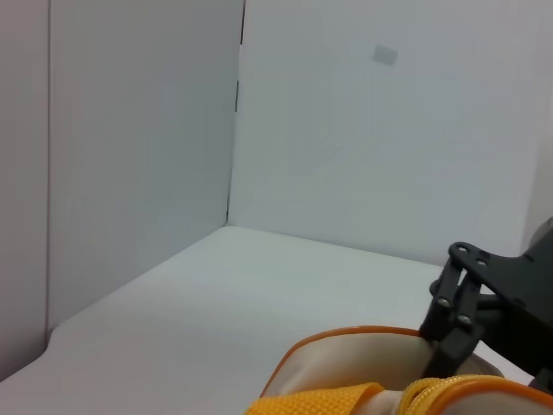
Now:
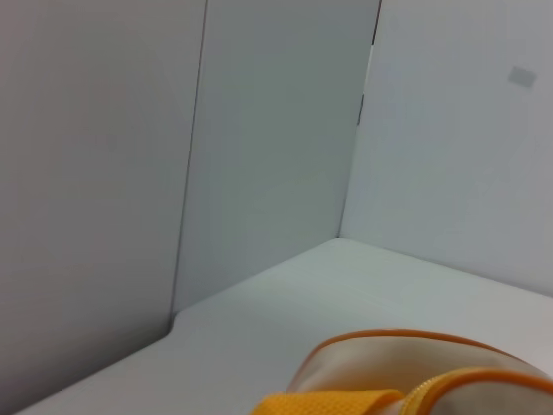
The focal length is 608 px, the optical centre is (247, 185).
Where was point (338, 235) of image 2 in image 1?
[226, 223]
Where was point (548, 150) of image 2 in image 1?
[414, 123]
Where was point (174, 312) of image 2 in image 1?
[50, 327]
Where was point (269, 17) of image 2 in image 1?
[126, 7]
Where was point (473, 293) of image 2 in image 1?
[356, 267]
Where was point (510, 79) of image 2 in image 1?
[374, 58]
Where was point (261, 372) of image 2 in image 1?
[146, 378]
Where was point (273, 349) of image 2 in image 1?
[159, 352]
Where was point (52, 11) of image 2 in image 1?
out of view
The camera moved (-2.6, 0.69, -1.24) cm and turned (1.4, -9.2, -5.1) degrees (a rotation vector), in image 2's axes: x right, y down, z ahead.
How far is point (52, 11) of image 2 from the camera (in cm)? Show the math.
Same point in image 1: out of view, so can't triangulate
Estimated depth ≈ 37.4 cm
